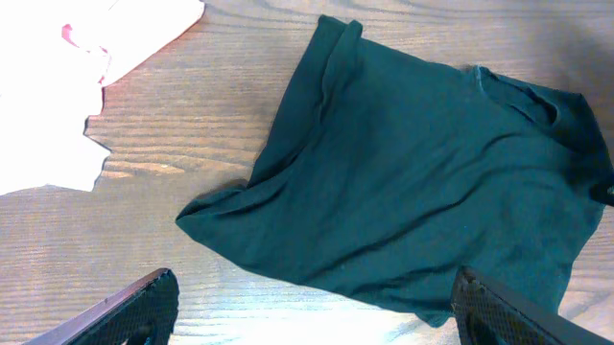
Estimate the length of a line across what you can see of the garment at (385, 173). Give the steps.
Actual span ≈ 39.7 cm
Edge pixels: (269, 135), (588, 239)
Span in pixels = √((588 - 269)² + (239 - 135)²) = 336 px
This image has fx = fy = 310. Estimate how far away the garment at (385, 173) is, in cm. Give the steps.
Distance from the camera = focal length × actual span / span in pixels = 310 × 39.7 / 336 = 36.6 cm
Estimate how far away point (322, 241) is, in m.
0.351
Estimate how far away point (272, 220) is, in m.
0.353
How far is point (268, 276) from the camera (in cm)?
34.0
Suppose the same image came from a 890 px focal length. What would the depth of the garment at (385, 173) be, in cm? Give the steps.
Distance from the camera = focal length × actual span / span in pixels = 890 × 39.7 / 336 = 105.2 cm
